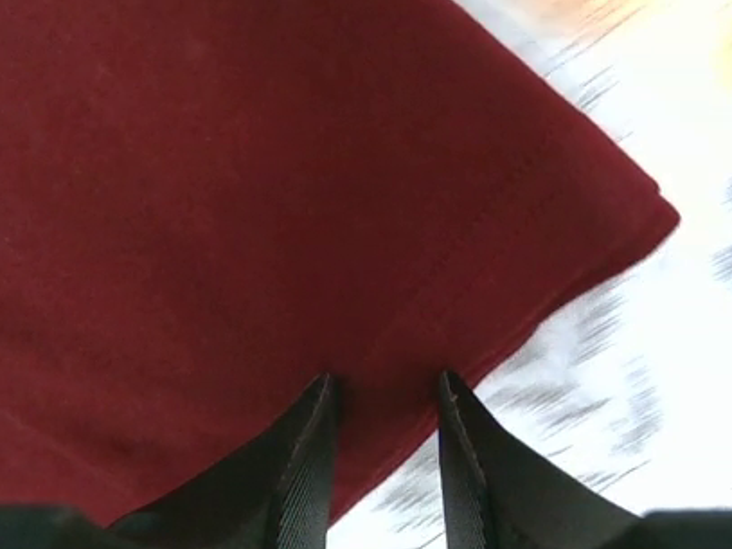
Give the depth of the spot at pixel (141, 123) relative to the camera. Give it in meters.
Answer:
About 0.14 m
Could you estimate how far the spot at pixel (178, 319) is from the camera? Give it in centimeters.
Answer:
About 15 cm
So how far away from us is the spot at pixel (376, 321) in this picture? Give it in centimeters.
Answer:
About 15 cm
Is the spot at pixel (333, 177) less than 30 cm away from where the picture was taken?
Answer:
Yes
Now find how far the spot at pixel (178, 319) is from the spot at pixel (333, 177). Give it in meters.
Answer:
About 0.05 m
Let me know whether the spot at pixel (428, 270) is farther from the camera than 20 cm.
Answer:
No
